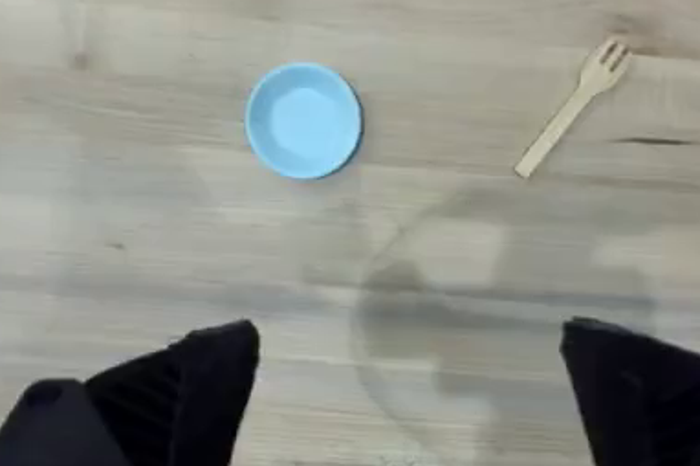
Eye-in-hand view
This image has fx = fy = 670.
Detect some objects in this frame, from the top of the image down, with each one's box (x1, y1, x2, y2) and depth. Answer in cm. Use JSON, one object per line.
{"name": "wooden fork", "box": [515, 39, 630, 178], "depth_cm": 46.3}
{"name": "blue bowl", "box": [246, 62, 363, 180], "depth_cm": 46.6}

